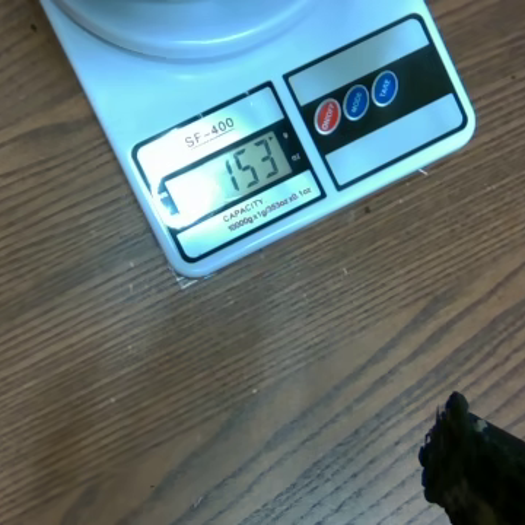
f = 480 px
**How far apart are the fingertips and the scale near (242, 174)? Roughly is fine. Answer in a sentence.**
The scale near (242, 174) sits 13 cm from the gripper's fingertips.

